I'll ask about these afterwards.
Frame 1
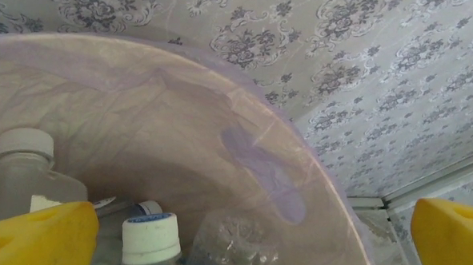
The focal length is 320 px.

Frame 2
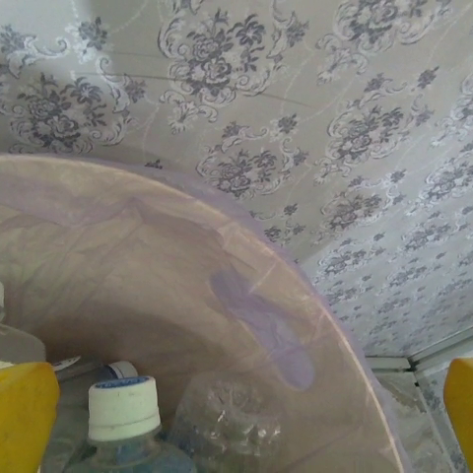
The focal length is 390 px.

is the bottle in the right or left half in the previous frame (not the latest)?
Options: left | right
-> left
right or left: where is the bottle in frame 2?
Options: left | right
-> left
